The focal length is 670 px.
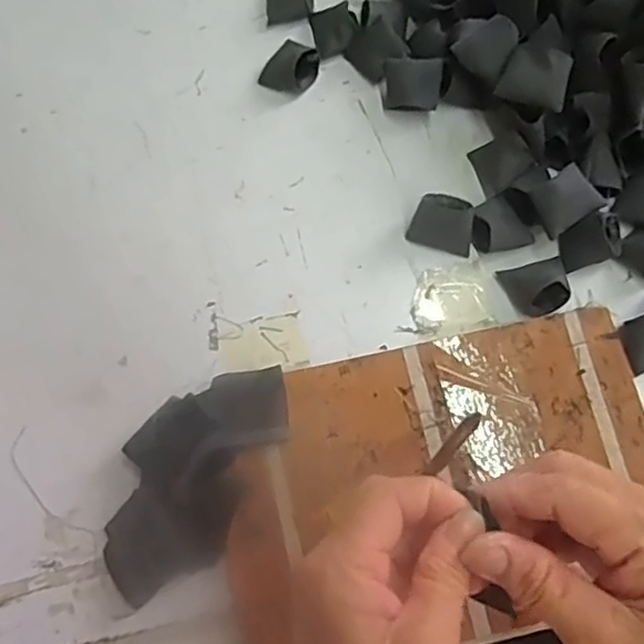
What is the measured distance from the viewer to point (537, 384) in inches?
17.05

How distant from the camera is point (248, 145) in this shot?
0.505 m

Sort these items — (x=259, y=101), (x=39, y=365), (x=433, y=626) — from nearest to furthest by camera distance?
(x=433, y=626)
(x=39, y=365)
(x=259, y=101)

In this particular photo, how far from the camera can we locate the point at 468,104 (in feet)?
1.643

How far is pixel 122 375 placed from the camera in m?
0.453

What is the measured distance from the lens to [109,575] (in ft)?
1.370

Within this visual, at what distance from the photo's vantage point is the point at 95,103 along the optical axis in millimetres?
519

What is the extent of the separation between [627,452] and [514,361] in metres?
0.088

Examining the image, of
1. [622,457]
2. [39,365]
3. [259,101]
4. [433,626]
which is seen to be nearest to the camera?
[433,626]

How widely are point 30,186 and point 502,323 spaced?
1.171 ft

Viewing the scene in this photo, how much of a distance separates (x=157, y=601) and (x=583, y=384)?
298 mm

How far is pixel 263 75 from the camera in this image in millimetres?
515

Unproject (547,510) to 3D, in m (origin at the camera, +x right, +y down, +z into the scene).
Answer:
(0.080, 0.067, 0.237)

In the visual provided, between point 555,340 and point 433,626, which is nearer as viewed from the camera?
point 433,626

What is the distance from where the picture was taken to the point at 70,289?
0.479 m

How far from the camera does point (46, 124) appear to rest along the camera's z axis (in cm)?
51.4

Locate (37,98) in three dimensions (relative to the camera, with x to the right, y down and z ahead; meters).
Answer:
(-0.218, -0.172, 0.520)

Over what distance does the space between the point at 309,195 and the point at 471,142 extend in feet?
0.418

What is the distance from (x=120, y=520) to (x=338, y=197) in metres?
0.264

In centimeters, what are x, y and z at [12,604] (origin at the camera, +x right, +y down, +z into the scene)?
(-18.9, 17.3, 41.3)

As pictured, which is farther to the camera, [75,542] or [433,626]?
[75,542]

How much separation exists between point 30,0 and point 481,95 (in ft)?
1.231

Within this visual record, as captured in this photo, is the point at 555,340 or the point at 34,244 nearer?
the point at 555,340
